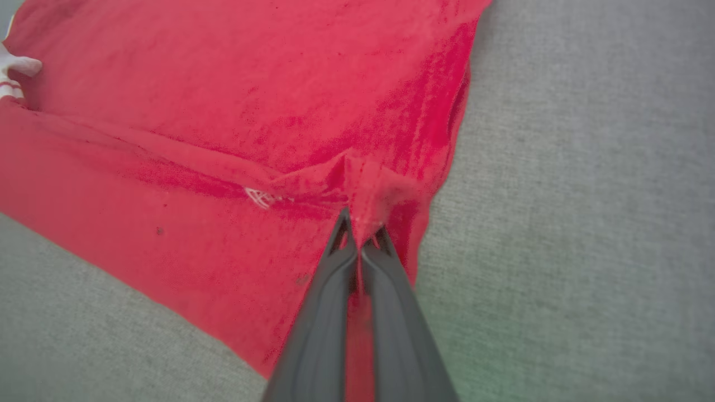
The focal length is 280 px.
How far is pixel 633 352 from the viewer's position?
0.304ft

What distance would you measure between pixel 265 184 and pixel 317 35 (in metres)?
0.103

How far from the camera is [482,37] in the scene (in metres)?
0.150

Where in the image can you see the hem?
(363, 223)

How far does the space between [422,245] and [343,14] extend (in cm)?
15.2

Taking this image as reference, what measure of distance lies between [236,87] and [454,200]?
0.136 m

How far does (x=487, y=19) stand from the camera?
15.5cm

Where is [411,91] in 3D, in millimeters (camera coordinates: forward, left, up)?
(127, -26, 49)

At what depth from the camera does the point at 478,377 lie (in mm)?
98

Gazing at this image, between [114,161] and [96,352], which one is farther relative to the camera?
[114,161]

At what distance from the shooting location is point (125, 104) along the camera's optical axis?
0.168 metres

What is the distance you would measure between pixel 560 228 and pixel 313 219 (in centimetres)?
10.4

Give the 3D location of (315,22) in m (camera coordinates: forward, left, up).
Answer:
(0.172, 0.025, 0.111)

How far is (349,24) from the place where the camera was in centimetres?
16.6

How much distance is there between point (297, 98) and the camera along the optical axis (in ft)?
0.487

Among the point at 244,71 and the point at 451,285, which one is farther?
the point at 244,71

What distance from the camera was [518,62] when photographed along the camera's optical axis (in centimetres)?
14.1

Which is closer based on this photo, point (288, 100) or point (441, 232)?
point (441, 232)
